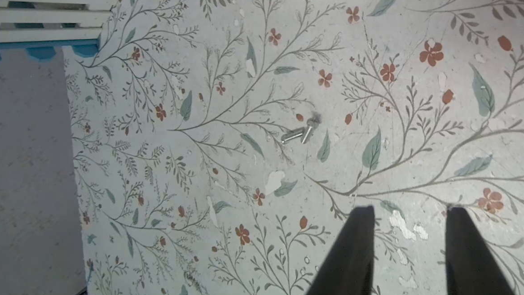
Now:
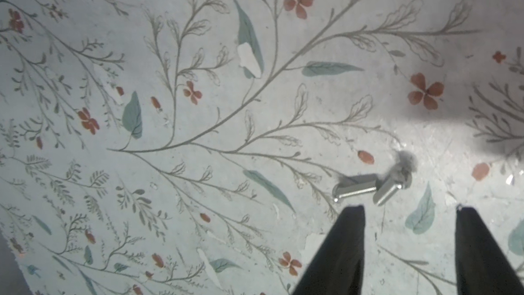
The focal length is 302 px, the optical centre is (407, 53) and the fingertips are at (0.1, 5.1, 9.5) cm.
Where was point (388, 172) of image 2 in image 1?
[309, 125]
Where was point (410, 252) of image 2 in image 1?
[319, 175]
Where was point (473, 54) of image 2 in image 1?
[342, 58]
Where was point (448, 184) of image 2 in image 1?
[335, 128]
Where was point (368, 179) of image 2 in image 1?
[300, 130]
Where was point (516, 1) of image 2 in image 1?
[356, 33]
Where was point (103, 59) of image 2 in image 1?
[178, 72]
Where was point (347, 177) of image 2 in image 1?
[290, 131]
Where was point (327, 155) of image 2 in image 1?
[282, 119]
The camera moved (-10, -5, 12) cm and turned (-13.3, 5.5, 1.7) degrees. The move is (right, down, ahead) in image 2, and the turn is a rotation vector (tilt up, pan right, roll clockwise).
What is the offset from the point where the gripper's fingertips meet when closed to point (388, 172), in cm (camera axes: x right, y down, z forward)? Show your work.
In image 1: (309, 125)
Lens distortion: small
With the camera's turn undone = (309, 125) rotated by (13.3, -5.5, -1.7) degrees = (280, 58)
Disparity in y = 58 - 172 = -114 px
Pixels from centre = 58 - 53 = 5 px
Depth = (focal length * move down - pixels from centre * move ahead) / disparity = (302 * (-5) - 5 * 12) / (-114) = (-1510 - 60) / (-114) = -1570 / (-114) = 13.8 cm
Right of the camera ~ -0.9 cm
Down from the camera ~ 5.1 cm
Offset = (right, down, depth) - fingertips = (-0.9, 5.1, 13.8) - (0.1, 5.1, 9.5) = (-1.0, 0.0, 4.3) cm
Between the fingers? no
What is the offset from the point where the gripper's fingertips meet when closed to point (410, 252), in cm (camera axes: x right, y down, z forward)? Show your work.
In image 1: (319, 175)
Lens distortion: small
With the camera's turn undone = (319, 175) rotated by (13.3, -5.5, -1.7) degrees = (296, 104)
Disparity in y = 104 - 252 = -148 px
Pixels from centre = 104 - 53 = 51 px
Depth = (focal length * move down - pixels from centre * move ahead) / disparity = (302 * (-5) - 51 * 12) / (-148) = (-1510 - 612) / (-148) = -2122 / (-148) = 14.3 cm
Right of the camera ~ 0.1 cm
Down from the camera ~ 8.8 cm
Offset = (right, down, depth) - fingertips = (0.1, 8.8, 14.3) - (0.1, 5.1, 9.5) = (0.0, 3.7, 4.8) cm
Between the fingers? no
